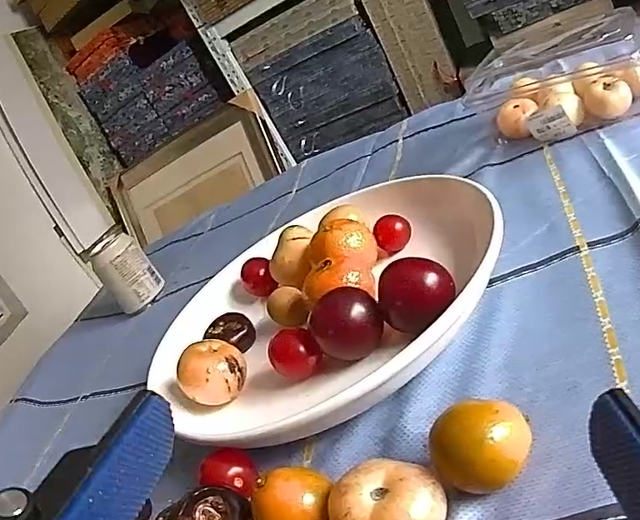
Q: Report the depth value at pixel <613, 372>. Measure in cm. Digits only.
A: 19.0
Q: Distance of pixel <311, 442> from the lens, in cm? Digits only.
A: 26.1
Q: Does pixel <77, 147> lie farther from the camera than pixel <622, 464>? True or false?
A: true
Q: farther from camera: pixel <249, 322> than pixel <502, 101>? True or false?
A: false
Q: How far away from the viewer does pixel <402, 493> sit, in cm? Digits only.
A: 17.1
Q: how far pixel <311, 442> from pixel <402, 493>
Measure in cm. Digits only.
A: 9.7
